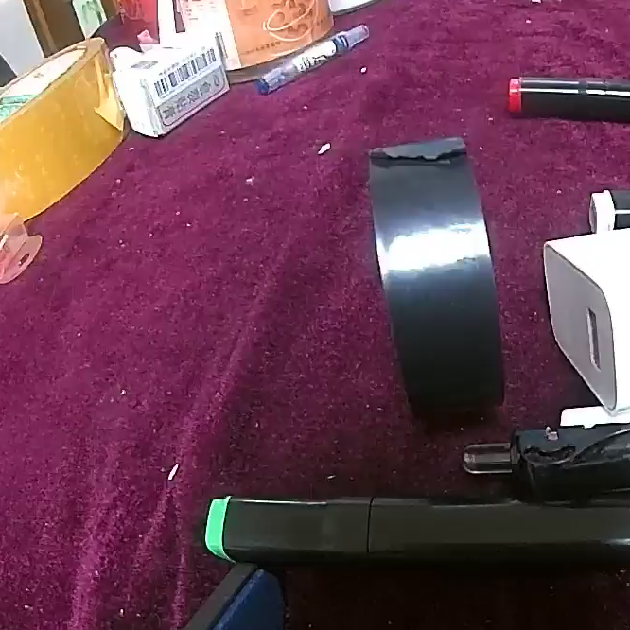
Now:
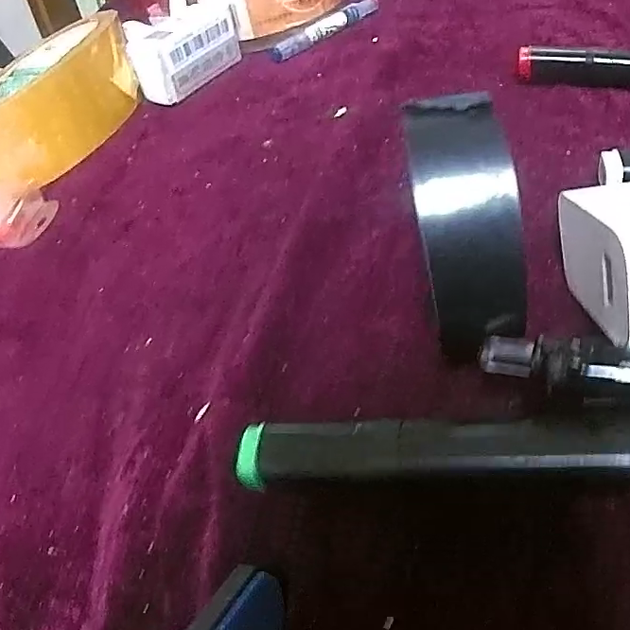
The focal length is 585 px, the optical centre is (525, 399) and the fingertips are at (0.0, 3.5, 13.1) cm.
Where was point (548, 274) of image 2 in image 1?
[534, 326]
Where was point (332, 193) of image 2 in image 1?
[313, 236]
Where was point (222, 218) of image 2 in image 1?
[202, 260]
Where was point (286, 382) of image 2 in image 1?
[259, 437]
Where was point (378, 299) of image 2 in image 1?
[355, 352]
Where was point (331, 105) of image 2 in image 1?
[315, 141]
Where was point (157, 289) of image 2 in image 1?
[135, 335]
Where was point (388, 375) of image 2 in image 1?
[364, 431]
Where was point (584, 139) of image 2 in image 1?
[576, 177]
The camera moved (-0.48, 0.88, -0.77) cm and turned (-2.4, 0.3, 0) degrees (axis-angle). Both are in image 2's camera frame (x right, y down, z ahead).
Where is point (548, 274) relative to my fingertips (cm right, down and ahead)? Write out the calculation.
Same point in image 1: (534, 326)
Lens distortion: small
With the camera's turn undone = (534, 326) rotated by (2.4, -0.3, 0) degrees = (531, 301)
Parallax in y = 301 - 274 = 27 px
Pixels from centre = 301 - 399 = -98 px
Depth = (focal length * move down - pixels from centre * move ahead) / parallax = (585 * 0.88 - (-98) * (-0.77)) / 27 = (514.8 - 75.46) / 27 = 439.34 / 27 = 16.3 cm
Right of the camera = (x - centre x) * depth / focal length = (548 - 525) * 16.3 / 585 = 0.6 cm
Down from the camera = (y - centre y) * depth / focal length = (274 - 399) * 16.3 / 585 = -3.5 cm
From the fingertips = (right, down, depth) - fingertips = (0.6, -3.5, 16.3) - (0.0, 3.5, 13.1) = (0.6, -7.0, 3.2) cm
Between the fingers? no
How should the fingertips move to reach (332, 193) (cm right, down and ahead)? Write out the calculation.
Same point in image 1: (313, 236)
Lens distortion: large, but it mostly cancels out here
With the camera's turn undone = (313, 236) rotated by (2.4, -0.3, 0) degrees = (307, 209)
Parallax in x = 307 - 332 = -25 px
Pixels from centre = 307 - 525 = -218 px
Depth = (focal length * move right - pixels from centre * move ahead) / parallax = (585 * (-0.48) - (-218) * (-0.77)) / (-25) = (-280.8 - 167.86) / (-25) = -448.66 / (-25) = 17.9 cm
Right of the camera: about -6.5 cm
Down from the camera: about -6.9 cm
From the fingertips = (right, down, depth) - fingertips = (-6.5, -6.9, 17.9) - (0.0, 3.5, 13.1) = (-6.5, -10.4, 4.8) cm
Between the fingers? no
